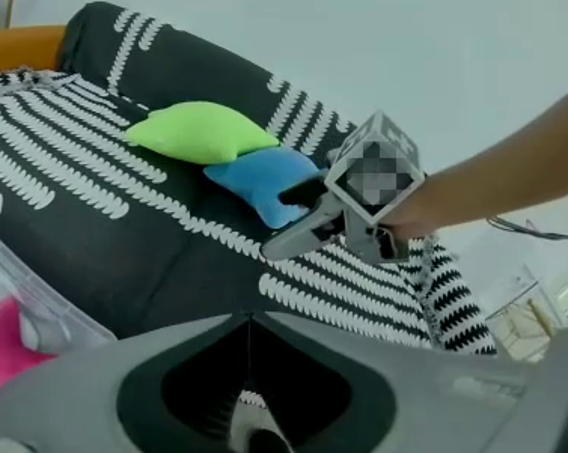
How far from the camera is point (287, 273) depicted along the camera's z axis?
0.49 metres

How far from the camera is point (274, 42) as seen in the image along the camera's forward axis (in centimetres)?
61.5

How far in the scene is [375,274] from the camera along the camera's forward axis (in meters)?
0.70

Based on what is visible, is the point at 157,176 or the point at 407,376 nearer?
the point at 407,376

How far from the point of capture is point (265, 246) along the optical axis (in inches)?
10.69

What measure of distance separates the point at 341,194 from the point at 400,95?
752 mm

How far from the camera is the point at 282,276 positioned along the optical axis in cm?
48.2

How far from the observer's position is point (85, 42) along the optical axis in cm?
47.5

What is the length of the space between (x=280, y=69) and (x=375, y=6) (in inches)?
15.13

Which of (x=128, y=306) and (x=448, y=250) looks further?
(x=448, y=250)

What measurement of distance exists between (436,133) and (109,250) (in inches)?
42.65

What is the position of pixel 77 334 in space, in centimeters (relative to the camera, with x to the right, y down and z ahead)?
(-35.8, 20.8, 29.9)

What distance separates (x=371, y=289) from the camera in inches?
24.85

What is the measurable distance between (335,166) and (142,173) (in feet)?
1.41

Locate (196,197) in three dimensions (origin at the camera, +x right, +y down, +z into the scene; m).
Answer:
(-0.197, -0.063, 0.491)

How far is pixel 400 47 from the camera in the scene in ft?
1.99

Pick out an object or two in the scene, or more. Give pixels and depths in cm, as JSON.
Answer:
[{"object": "blue star pillow", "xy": [264, 181], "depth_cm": 49.8}, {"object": "green pillow", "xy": [199, 133], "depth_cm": 46.6}]

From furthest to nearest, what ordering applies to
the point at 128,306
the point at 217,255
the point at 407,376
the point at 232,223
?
the point at 232,223, the point at 217,255, the point at 128,306, the point at 407,376
